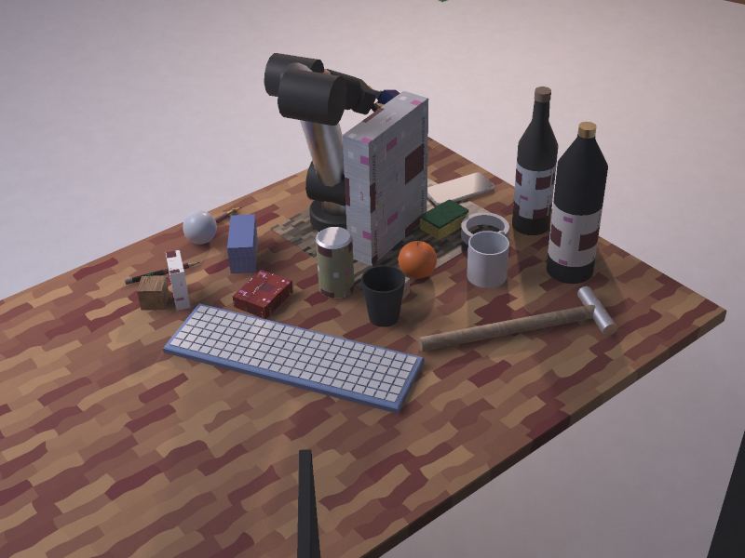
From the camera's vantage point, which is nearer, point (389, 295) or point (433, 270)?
point (389, 295)

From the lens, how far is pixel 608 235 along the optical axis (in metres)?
3.16

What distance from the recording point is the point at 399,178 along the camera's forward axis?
1.91 m

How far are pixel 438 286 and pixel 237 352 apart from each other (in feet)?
1.32

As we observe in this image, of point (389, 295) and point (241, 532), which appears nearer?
point (241, 532)

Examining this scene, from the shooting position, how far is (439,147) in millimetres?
2286

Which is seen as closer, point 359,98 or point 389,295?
point 389,295

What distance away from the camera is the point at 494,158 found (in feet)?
11.59

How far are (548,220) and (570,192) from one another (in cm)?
24.2

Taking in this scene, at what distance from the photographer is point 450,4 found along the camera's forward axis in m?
4.58

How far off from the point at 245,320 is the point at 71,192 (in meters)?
1.84

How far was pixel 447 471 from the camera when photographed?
1.54 metres

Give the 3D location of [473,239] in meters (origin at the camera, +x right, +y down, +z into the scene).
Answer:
(0.189, -0.074, 1.889)

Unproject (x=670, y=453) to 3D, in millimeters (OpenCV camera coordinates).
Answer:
(721, 423, 2451)

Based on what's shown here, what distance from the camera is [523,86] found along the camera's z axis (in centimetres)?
394.5

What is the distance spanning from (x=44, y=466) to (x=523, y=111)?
264.2 centimetres

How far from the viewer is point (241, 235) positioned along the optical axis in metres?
1.93

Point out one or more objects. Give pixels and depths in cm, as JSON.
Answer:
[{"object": "pencil", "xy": [156, 273], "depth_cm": 192.8}, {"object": "sponge", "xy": [443, 219], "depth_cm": 200.3}]
